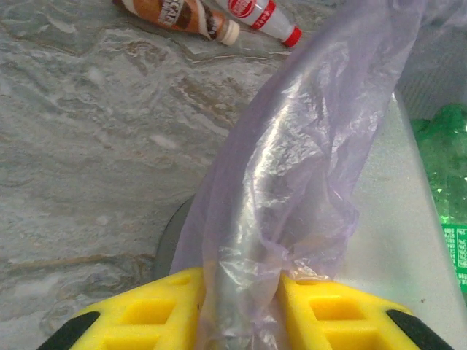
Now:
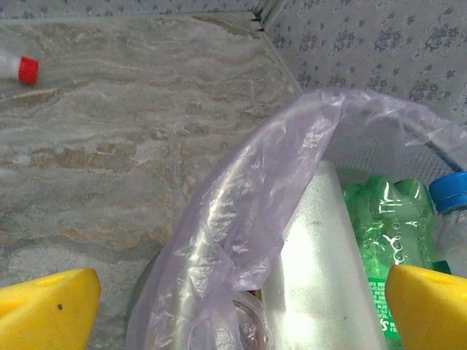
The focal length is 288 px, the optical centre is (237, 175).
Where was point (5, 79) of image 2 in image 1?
[275, 39]
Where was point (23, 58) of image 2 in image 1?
[295, 26]
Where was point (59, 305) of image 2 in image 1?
on the gripper
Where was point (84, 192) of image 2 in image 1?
hidden
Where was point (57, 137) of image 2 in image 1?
hidden
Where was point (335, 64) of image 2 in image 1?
out of view
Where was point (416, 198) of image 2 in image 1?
out of view
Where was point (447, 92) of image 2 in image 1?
out of view
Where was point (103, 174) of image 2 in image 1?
hidden
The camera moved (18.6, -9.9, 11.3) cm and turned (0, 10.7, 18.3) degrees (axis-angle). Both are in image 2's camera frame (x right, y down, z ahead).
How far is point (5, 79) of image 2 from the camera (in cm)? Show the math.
Match in image 1: (275, 39)
Lens distortion: small
With the camera's turn undone = (275, 39) rotated by (0, -10.7, -18.3) degrees = (177, 42)
Parallax in x = 177 - 5 = 172 px
Pixels from centre = 177 - 237 = -60 px
Depth = (focal length * move right - pixels from centre * move ahead) / parallax = (288 * 18.6 - (-60) * 11.3) / 172 = (5356.8 - (-678)) / 172 = 6034.8 / 172 = 35.1 cm
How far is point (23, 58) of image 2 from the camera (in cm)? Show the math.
Match in image 1: (295, 26)
Lens distortion: small
With the camera's turn undone = (295, 26) rotated by (0, -10.7, -18.3) degrees = (192, 25)
Parallax in x = 192 - 23 = 169 px
Pixels from centre = 192 - 237 = -45 px
Depth = (focal length * move right - pixels from centre * move ahead) / parallax = (288 * 18.6 - (-45) * 11.3) / 169 = (5356.8 - (-508.5)) / 169 = 5865.3 / 169 = 34.7 cm
